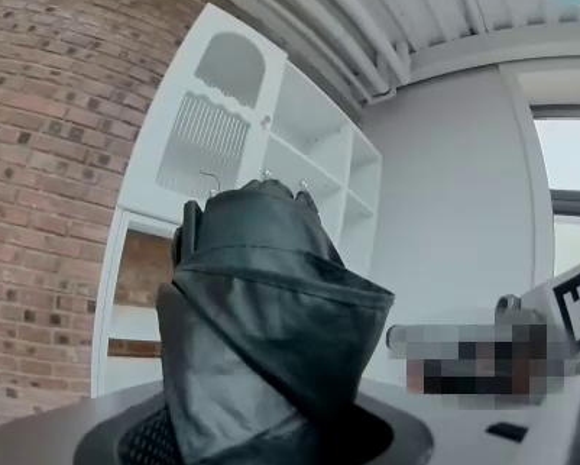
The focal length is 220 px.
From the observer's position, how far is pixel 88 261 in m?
0.48

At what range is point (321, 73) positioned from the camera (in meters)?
1.31

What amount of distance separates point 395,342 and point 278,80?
2.329ft

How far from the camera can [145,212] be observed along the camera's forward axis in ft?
1.18

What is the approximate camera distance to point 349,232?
3.493 ft

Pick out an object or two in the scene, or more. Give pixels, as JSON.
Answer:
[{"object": "umbrella", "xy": [268, 325]}]

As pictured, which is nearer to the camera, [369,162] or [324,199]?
[324,199]

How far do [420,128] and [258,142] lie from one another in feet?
4.05

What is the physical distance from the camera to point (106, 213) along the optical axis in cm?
52.3

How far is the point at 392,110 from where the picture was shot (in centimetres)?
144.0

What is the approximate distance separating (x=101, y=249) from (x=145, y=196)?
34.7 cm

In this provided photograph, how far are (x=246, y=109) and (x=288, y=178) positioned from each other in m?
0.35

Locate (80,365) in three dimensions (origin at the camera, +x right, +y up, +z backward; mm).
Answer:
(-648, -412, -411)

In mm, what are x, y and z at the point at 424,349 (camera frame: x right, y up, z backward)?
(104, -83, -142)

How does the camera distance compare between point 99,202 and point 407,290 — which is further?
point 407,290

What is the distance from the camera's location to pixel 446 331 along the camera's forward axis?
139 mm

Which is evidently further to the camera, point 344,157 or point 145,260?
point 344,157

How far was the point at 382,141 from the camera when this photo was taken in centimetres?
143.8
